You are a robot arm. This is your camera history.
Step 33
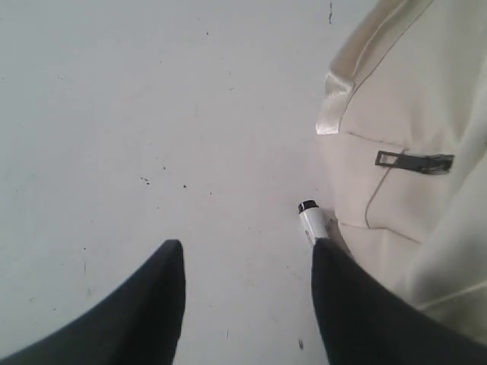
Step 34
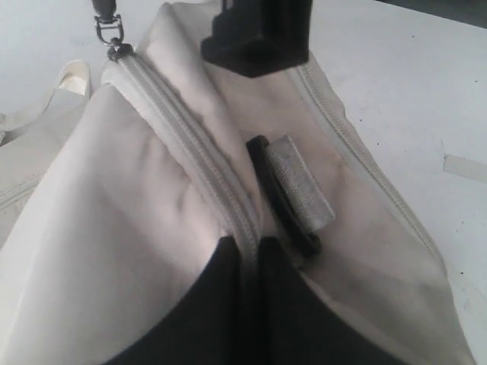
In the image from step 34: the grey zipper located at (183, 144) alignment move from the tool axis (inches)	left 0.9, up 1.3
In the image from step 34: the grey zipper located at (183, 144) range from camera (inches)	5.1
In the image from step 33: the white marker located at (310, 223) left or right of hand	right
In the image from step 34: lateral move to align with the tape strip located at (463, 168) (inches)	right 7.9
